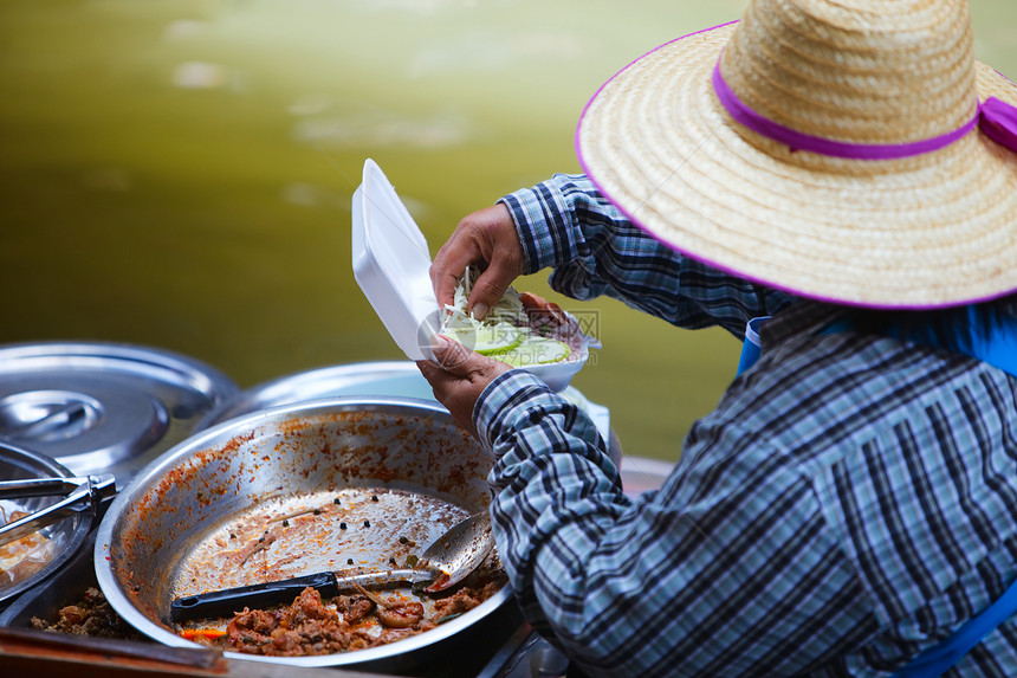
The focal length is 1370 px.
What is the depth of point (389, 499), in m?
1.53
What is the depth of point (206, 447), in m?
1.48
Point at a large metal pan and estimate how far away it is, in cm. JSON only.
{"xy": [279, 482], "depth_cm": 152.6}
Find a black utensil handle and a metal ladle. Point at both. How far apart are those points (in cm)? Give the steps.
Black utensil handle: pixel (250, 596), depth ≈ 132.1 cm
Metal ladle: pixel (427, 568), depth ≈ 138.9 cm
Offset across the image ≈ 16.7 cm
Depth offset = 138.9 - 132.1 = 6.8 cm
Distance = √(offset across the image² + depth offset²) = √(16.7² + 6.8²) = 18.0 cm
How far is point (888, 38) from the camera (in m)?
1.14
